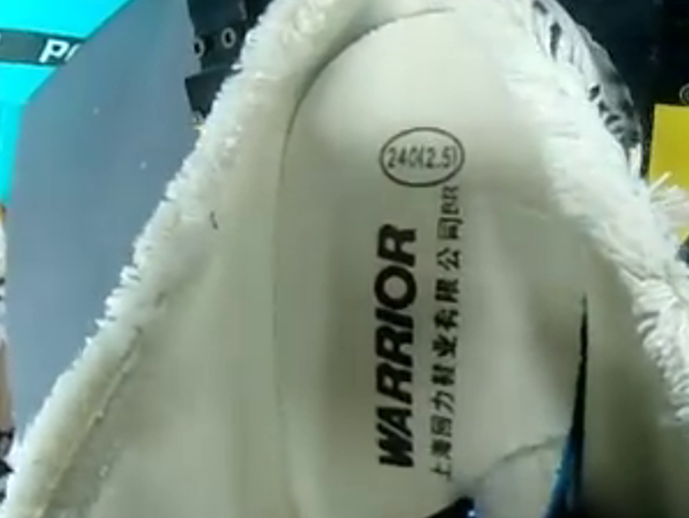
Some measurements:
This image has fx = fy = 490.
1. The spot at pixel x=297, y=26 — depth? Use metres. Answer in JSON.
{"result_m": 0.086}
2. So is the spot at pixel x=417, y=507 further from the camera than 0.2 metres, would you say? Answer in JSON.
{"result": false}
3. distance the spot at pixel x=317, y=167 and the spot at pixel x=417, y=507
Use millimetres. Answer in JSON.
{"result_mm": 73}
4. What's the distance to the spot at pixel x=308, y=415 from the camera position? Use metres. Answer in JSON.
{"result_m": 0.098}
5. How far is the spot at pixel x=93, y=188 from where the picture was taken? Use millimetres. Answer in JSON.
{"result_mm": 231}
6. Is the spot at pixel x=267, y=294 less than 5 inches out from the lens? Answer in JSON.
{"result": true}
